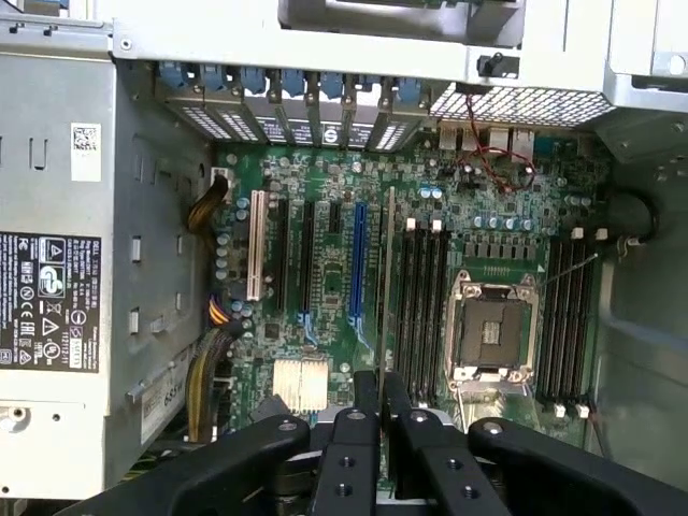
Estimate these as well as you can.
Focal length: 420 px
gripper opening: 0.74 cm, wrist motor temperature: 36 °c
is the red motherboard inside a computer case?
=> the motherboard is inside a case, but it's green, not red.
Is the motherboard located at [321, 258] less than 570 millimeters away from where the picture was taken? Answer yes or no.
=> yes
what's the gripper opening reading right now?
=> 0.74 cm
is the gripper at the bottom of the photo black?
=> yes, the gripper is black.
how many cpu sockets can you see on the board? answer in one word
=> one
